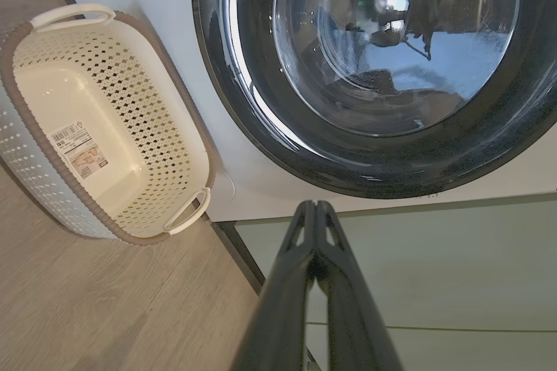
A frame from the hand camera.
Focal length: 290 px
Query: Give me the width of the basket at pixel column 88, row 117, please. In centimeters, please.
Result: 24.4 centimeters
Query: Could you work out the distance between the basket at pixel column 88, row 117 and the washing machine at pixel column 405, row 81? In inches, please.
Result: I'd say 19.4 inches.
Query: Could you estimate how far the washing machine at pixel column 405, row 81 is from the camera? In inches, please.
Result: Around 15.9 inches.
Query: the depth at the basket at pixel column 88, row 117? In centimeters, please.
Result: I'd estimate 45.9 centimeters.
